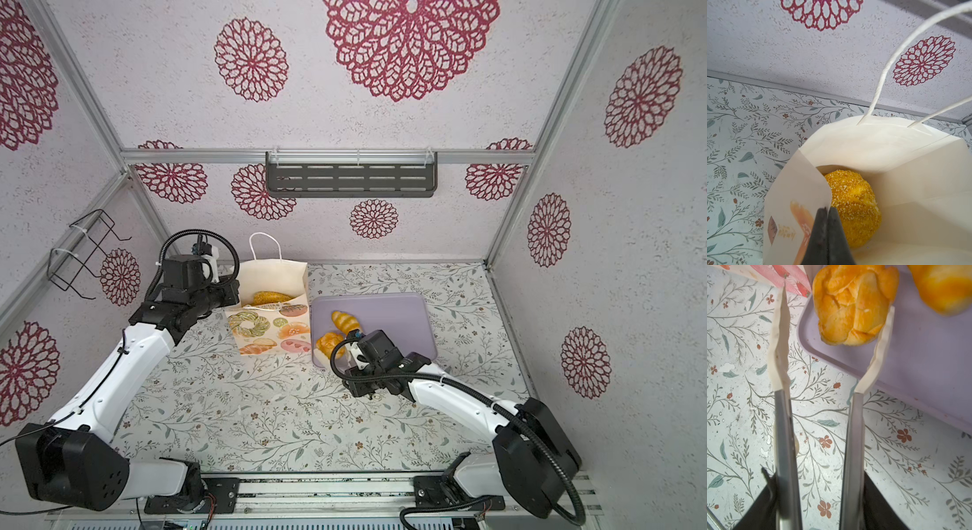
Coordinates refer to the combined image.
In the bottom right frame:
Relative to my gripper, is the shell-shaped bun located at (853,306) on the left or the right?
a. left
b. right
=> b
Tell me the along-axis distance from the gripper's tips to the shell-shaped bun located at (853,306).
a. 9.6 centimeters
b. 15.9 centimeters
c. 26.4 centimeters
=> a
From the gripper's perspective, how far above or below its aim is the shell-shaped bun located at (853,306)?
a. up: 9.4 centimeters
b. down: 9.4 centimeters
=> a
